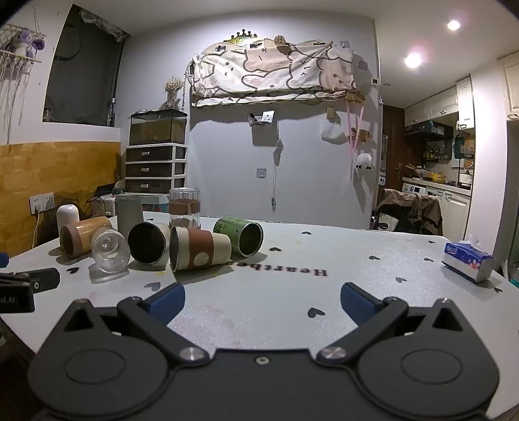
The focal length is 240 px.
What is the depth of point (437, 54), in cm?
114.1
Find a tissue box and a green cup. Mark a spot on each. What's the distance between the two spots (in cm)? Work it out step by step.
Tissue box: pixel (458, 256), depth ≈ 40.7 cm
Green cup: pixel (246, 234), depth ≈ 51.0 cm
Difference across the image ≈ 47.5 cm
Depth difference = 51.0 − 40.7 = 10.3 cm
Distance = √(difference across the image² + depth difference²) = √(47.5² + 10.3²) = 48.6 cm
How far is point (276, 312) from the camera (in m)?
0.31
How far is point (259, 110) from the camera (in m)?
1.25
